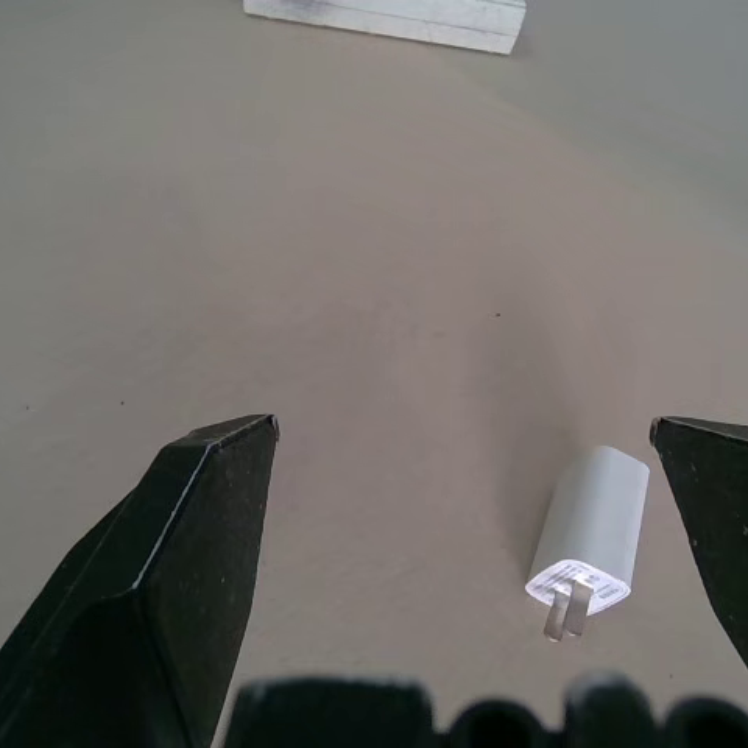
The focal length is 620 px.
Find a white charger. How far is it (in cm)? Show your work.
Pixel: (586, 552)
Edges: (565, 632), (618, 451)
Span in pixels = sqrt((618 - 565)^2 + (632 - 451)^2) = 189 px
Actual span ≈ 6.6 cm
Distance = focal length * actual span / span in pixels = 620 * 6.6 / 189 = 21.7 cm
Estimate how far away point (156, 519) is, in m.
0.064
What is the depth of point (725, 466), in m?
0.082
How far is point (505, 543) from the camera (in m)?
0.229
